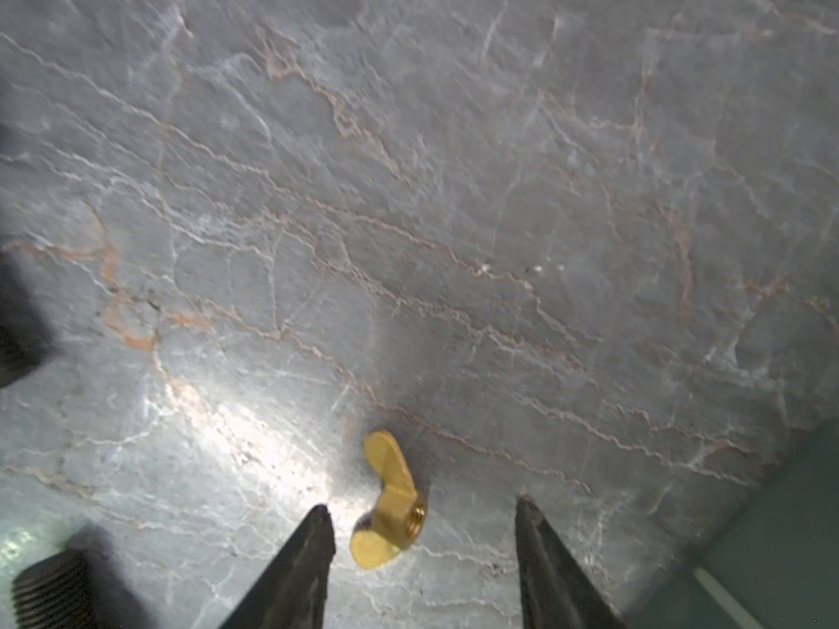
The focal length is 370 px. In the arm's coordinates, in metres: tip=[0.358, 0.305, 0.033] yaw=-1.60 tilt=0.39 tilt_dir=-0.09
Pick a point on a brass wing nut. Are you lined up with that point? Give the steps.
Brass wing nut: at (389, 499)
Spot straight below the gripper: (428, 489)
Gap right in the picture: about -0.011 m
Gap up in the picture: about 0.002 m
Picture right, in the arm's axes = (cos(yaw), sin(yaw)) = (cos(-1.60), sin(-1.60)) = (-0.029, -1.000)
Picture up, in the arm's axes = (-sin(yaw), cos(yaw)) = (1.000, -0.029)
Move = gap right * picture right + gap up * picture up = -0.011 * (-0.029, -1.000) + 0.002 * (1.000, -0.029) = (0.002, 0.011) m
Goal = tip + move = (0.358, 0.305) + (0.002, 0.011) = (0.360, 0.316) m
Length of the move = sqrt(0.002^2 + 0.011^2) = 0.011 m
Lined up (within 0.02 m)? 0.011 < 0.02, so yes
